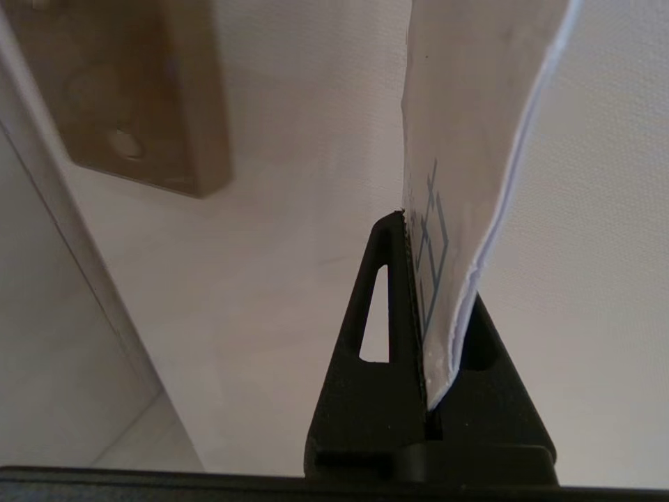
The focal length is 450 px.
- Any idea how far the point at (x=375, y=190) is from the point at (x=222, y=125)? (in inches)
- 2.7 inches.
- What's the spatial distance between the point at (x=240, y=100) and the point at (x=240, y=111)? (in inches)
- 0.2 inches.
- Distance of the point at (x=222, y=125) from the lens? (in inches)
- 7.4 inches.
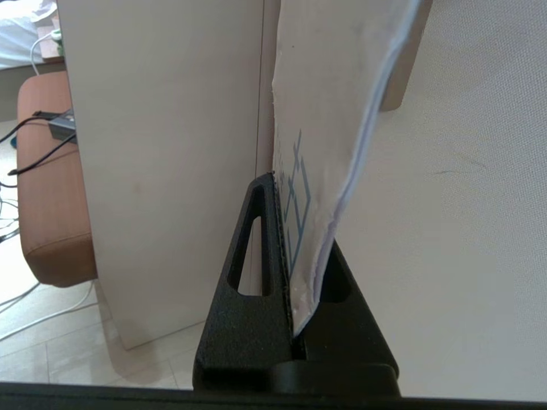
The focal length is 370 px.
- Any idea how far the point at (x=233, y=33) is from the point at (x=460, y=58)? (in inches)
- 18.2 inches.
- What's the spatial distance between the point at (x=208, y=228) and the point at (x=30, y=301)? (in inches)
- 28.2 inches.
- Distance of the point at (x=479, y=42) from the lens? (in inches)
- 9.7 inches.
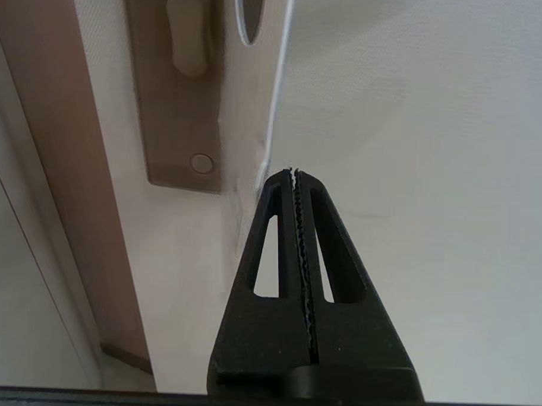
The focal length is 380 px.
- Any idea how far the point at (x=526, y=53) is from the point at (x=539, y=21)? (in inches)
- 0.5 inches.
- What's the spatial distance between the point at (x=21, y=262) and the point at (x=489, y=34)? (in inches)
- 26.1 inches.
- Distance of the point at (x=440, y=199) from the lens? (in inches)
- 9.2 inches.
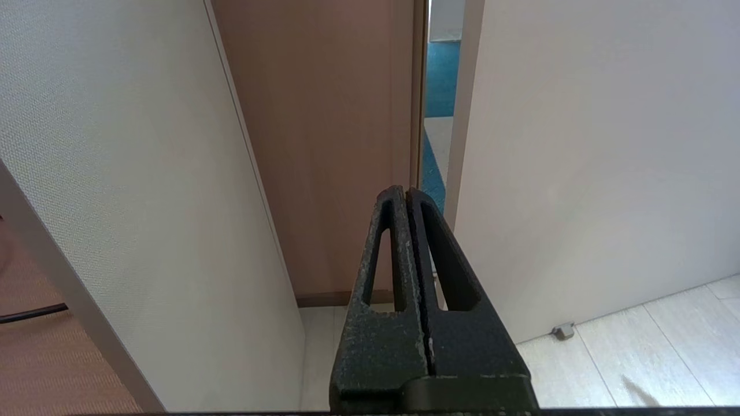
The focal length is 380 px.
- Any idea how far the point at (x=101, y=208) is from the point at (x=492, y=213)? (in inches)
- 19.7 inches.
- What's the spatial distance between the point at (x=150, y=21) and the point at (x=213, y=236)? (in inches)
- 9.1 inches.
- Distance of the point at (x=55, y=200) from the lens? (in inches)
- 9.1 inches.
